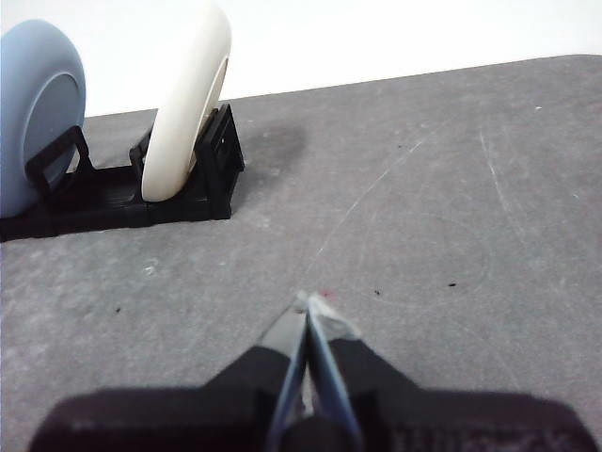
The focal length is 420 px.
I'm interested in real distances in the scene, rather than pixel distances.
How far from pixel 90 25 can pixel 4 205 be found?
1.427 feet

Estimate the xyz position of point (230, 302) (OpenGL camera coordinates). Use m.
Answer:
(-0.058, -0.058, -0.317)

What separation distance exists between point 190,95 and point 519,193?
0.30 meters

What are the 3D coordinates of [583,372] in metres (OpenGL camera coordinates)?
(0.151, -0.081, -0.234)

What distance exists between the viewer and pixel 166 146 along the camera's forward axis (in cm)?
34.5

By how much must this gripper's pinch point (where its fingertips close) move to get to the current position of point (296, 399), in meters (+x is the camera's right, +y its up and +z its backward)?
(-0.003, -0.017, 0.029)

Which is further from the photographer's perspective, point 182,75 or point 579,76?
point 579,76

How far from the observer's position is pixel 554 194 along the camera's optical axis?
37.8 cm

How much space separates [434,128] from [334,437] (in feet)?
1.63

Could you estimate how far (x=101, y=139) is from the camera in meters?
0.66

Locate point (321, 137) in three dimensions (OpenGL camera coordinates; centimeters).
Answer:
(1.7, 11.5, -55.8)

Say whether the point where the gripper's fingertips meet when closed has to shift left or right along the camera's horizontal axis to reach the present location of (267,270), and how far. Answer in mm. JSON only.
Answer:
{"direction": "left", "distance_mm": 33}

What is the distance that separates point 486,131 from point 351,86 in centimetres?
29.1

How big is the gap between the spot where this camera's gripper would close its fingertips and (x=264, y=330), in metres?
0.17

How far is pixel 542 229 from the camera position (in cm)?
34.0

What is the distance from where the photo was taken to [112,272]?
0.37m

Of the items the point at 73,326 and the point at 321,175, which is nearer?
the point at 73,326

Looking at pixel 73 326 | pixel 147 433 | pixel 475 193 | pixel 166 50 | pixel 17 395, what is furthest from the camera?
pixel 166 50

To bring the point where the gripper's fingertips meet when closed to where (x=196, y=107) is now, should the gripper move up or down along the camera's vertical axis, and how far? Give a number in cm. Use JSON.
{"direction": "up", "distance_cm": 12.0}

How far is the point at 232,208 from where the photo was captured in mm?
434

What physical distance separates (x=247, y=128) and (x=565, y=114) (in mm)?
413

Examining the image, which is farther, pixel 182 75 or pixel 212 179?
pixel 212 179

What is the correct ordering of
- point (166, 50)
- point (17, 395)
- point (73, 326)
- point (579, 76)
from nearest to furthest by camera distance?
point (17, 395)
point (73, 326)
point (579, 76)
point (166, 50)

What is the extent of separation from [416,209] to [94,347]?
0.923 ft

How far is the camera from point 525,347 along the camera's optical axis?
25.3 cm

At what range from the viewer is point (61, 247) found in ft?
1.35

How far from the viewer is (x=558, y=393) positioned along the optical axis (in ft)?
0.74
